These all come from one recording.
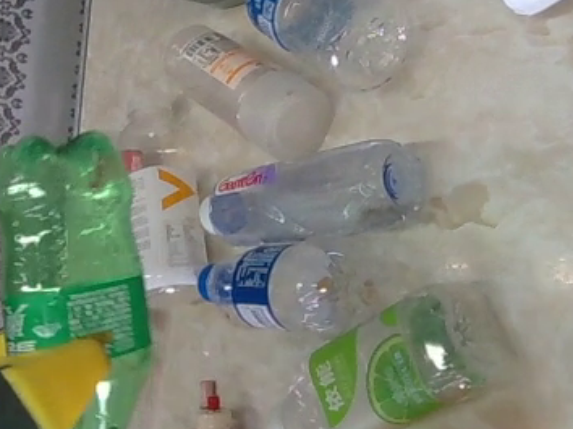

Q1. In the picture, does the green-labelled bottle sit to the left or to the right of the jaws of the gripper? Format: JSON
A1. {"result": "left"}

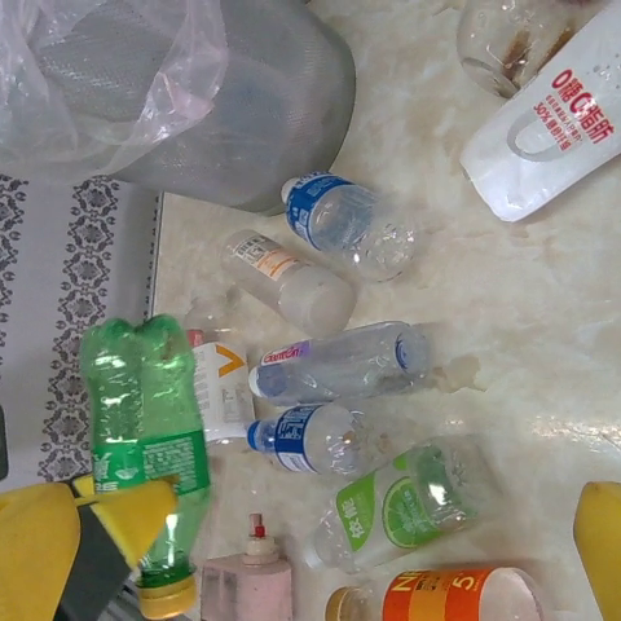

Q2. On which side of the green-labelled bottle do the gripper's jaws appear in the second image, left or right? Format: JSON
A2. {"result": "right"}

